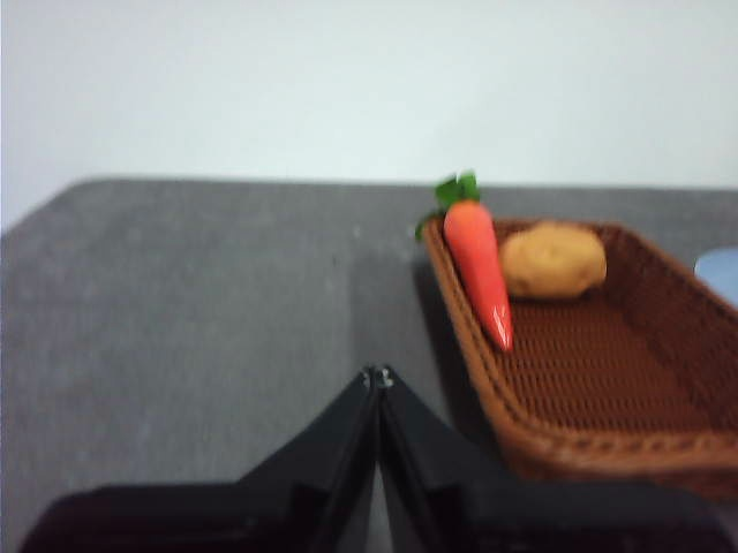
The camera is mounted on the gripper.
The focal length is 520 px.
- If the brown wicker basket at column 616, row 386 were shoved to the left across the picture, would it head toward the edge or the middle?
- the middle
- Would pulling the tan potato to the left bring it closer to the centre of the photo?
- yes
